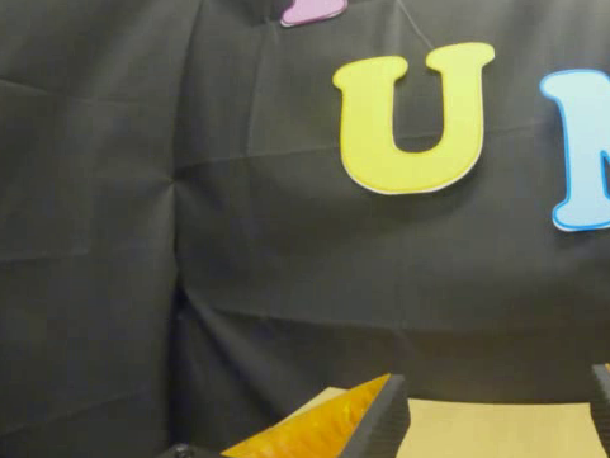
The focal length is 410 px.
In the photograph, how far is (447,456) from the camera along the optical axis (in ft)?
1.757

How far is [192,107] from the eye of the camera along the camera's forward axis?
42.53 inches

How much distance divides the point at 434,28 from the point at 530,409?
2.821ft

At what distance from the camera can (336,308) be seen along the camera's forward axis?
82.8cm

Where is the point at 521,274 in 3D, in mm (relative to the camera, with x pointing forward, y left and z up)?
(605, -357, -93)

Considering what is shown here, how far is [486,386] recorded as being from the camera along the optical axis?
66.0cm

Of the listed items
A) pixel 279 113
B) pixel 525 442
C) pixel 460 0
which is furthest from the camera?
pixel 279 113

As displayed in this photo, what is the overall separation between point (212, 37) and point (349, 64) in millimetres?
517

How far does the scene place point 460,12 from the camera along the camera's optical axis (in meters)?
0.646

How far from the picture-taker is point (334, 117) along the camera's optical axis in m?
0.805

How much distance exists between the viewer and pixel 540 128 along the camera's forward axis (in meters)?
0.569

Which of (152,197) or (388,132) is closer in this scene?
(388,132)

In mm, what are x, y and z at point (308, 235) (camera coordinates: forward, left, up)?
(852, -7, -15)

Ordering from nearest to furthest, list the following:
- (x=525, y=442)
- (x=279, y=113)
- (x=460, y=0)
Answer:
1. (x=525, y=442)
2. (x=460, y=0)
3. (x=279, y=113)

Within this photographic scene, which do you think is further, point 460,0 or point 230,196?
point 230,196

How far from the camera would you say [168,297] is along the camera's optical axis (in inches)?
41.37

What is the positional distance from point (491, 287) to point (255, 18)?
93.4 centimetres

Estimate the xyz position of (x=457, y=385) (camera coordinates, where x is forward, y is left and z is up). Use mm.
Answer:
(694, -263, -348)

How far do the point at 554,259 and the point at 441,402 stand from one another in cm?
40.3

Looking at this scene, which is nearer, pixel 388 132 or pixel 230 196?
pixel 388 132

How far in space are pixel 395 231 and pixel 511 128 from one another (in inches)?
11.79

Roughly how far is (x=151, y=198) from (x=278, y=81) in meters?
0.472

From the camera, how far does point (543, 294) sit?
1.919 feet
